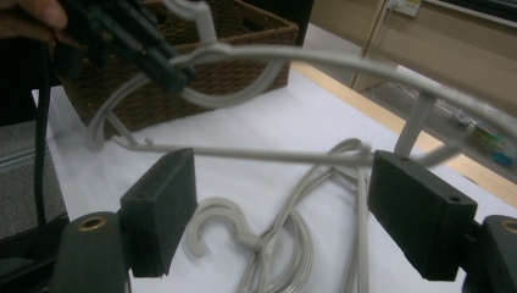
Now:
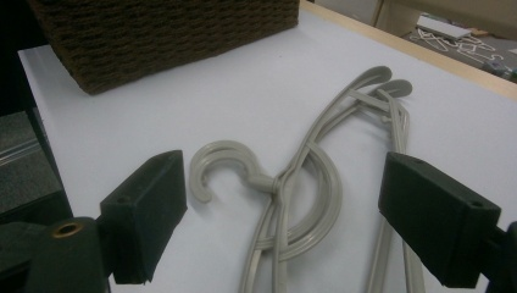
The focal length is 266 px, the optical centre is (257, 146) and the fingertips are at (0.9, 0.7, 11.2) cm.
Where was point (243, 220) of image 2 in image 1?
[230, 273]
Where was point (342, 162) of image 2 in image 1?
[315, 224]
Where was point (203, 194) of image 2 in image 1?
[197, 248]
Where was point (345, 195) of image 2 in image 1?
[316, 255]
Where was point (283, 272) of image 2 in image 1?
out of view
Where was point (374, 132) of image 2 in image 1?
[345, 196]
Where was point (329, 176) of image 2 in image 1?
[304, 236]
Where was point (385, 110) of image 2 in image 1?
[355, 178]
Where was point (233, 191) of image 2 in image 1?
[223, 245]
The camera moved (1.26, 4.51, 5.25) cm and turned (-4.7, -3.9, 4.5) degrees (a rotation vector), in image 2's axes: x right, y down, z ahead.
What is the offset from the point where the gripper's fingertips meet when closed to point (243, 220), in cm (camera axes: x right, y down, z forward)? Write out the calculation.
In image 1: (230, 273)
Lens distortion: small
With the camera's turn undone = (230, 273) rotated by (4.7, 3.9, -4.5) degrees = (258, 248)
Parallax in y = 248 - 220 = 28 px
Pixels from centre = 248 - 146 = 102 px
Depth = (focal length * move down - pixels from centre * move ahead) / parallax = (266 * 4.51 - 102 * 5.25) / 28 = (1199.66 - 535.5) / 28 = 664.16 / 28 = 23.7 cm
Right of the camera = (x - centre x) * depth / focal length = (243 - 257) * 23.7 / 266 = -1.2 cm
Down from the camera = (y - centre y) * depth / focal length = (220 - 146) * 23.7 / 266 = 6.6 cm
From the fingertips = (right, down, depth) - fingertips = (-1.2, 6.6, 23.7) - (0.9, 0.7, 11.2) = (-2.1, 5.9, 12.5) cm
Between the fingers? no
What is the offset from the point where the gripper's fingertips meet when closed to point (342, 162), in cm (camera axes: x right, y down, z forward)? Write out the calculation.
In image 1: (315, 224)
Lens distortion: small
With the camera's turn undone = (315, 224) rotated by (4.7, 3.9, -4.5) degrees = (338, 197)
Parallax in y = 197 - 162 = 35 px
Pixels from centre = 197 - 146 = 51 px
Depth = (focal length * move down - pixels from centre * move ahead) / parallax = (266 * 4.51 - 51 * 5.25) / 35 = (1199.66 - 267.75) / 35 = 931.91 / 35 = 26.6 cm
Right of the camera = (x - centre x) * depth / focal length = (342 - 257) * 26.6 / 266 = 8.5 cm
Down from the camera = (y - centre y) * depth / focal length = (162 - 146) * 26.6 / 266 = 1.6 cm
From the fingertips = (right, down, depth) - fingertips = (8.5, 1.6, 26.6) - (0.9, 0.7, 11.2) = (7.6, 0.9, 15.4) cm
Between the fingers? no
